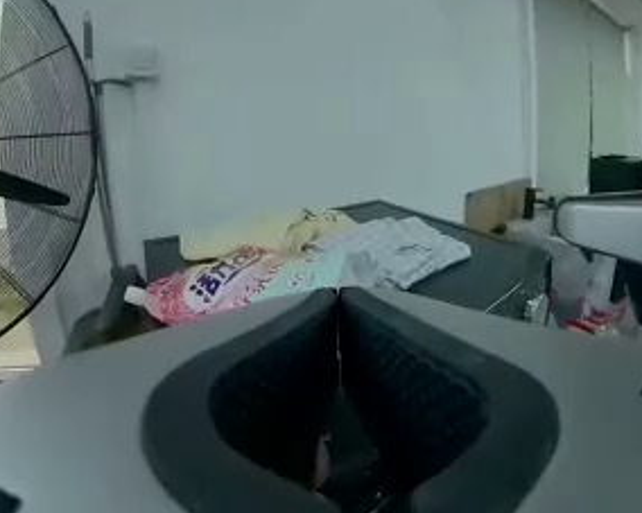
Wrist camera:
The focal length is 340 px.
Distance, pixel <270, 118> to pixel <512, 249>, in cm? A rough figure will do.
73 centimeters
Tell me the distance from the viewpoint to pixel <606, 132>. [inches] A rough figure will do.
119 inches
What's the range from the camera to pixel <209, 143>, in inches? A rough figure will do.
35 inches
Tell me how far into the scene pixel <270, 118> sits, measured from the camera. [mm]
942 millimeters
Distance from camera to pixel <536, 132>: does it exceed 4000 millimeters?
No
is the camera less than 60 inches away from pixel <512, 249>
Yes
